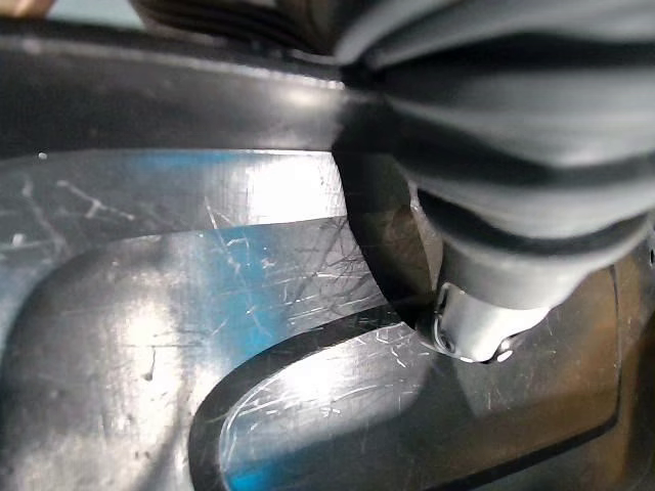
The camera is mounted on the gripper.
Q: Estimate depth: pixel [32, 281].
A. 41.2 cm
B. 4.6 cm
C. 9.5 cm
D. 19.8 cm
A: C. 9.5 cm
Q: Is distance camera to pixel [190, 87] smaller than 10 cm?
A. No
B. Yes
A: B. Yes
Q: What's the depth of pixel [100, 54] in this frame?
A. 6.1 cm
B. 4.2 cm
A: A. 6.1 cm
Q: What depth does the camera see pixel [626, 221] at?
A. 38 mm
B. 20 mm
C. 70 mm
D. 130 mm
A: C. 70 mm
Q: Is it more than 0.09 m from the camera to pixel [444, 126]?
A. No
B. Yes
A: A. No
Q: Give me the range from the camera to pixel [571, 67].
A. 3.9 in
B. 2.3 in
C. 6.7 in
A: B. 2.3 in
